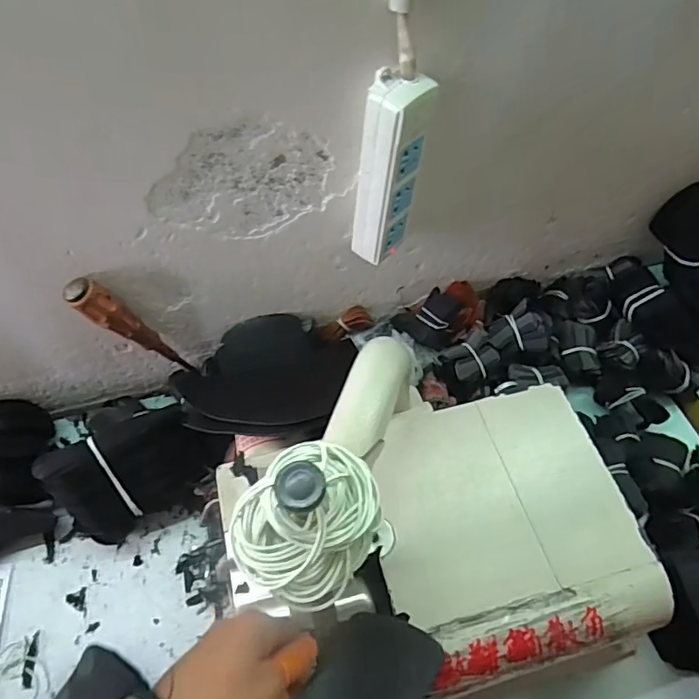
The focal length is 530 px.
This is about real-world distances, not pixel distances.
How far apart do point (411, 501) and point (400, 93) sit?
32.7 centimetres

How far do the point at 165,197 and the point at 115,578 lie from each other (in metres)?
0.393

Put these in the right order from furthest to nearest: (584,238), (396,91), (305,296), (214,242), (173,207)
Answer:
(584,238), (305,296), (214,242), (173,207), (396,91)

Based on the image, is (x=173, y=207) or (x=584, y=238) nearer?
(x=173, y=207)

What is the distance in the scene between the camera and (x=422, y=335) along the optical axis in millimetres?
651

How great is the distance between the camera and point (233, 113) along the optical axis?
40.5 cm

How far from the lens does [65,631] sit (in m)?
0.521

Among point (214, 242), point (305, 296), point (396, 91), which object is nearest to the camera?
point (396, 91)

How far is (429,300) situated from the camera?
2.145 ft

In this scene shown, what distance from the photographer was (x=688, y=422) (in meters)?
0.660

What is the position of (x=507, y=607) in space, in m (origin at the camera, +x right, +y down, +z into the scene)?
(0.123, 0.201, 0.408)

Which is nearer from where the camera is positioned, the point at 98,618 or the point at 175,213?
the point at 175,213

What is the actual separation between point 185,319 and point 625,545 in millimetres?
478

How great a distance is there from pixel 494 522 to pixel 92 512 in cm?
39.2

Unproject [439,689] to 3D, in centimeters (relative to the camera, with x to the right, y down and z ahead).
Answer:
(6.6, 24.9, 38.5)

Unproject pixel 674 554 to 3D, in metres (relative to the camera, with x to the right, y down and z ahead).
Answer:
(0.309, 0.195, 0.500)

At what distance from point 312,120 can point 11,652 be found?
22.35 inches

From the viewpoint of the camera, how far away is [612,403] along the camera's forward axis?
646 mm

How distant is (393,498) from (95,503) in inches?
12.03

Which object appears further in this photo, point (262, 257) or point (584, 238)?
point (584, 238)

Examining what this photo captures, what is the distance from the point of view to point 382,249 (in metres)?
0.503

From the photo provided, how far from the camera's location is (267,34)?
380mm

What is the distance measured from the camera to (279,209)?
1.618ft
